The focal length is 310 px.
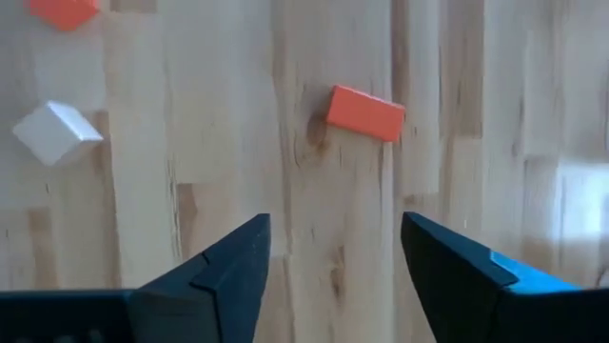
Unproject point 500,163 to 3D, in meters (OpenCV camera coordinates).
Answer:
(0.178, -0.009, 0.286)

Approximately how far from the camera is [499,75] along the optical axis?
279mm

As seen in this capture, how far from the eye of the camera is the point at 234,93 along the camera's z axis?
23.7 cm

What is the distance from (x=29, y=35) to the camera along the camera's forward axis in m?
0.209

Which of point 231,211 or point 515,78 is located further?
point 515,78

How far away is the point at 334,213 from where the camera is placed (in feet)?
0.850

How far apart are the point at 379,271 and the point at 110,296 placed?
10.24 inches

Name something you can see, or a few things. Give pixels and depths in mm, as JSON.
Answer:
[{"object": "red bar", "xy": [366, 113], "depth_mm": 243}]

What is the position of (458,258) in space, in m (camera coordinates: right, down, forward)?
(0.035, 0.020, 0.072)

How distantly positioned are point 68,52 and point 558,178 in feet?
1.415

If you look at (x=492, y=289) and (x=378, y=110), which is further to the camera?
(x=378, y=110)

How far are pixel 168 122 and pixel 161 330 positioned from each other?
21.4 centimetres

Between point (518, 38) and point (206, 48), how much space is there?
0.275 m

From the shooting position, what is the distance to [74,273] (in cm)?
22.4

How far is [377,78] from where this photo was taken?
10.15 inches

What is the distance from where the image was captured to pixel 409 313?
28.0 cm

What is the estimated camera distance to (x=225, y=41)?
23.3cm
